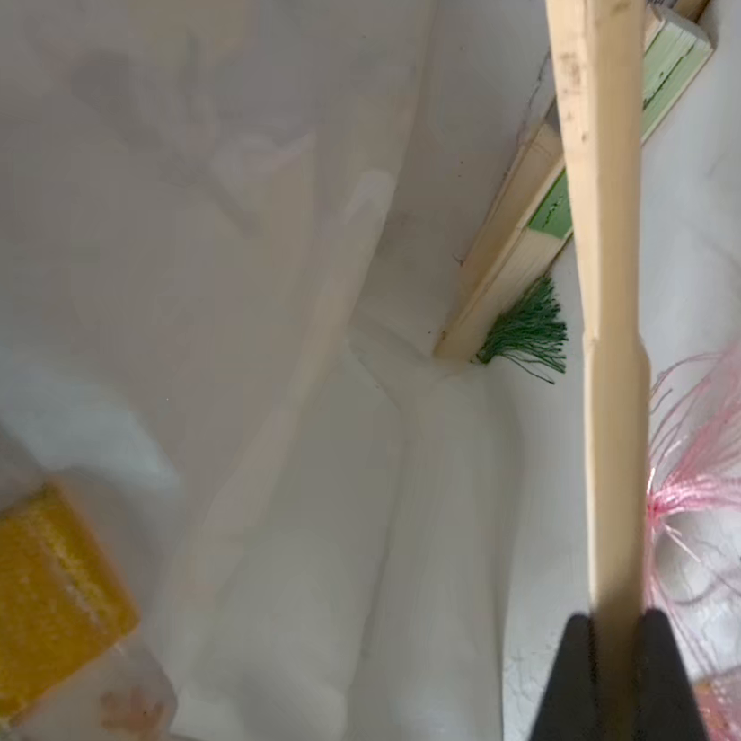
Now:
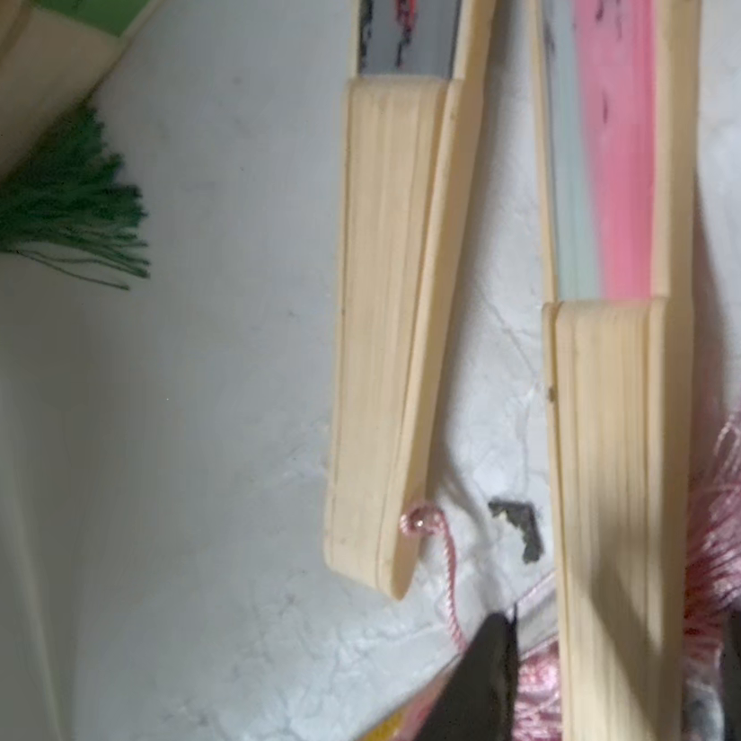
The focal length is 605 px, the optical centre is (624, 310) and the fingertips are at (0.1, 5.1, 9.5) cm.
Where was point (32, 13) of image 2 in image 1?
[525, 232]
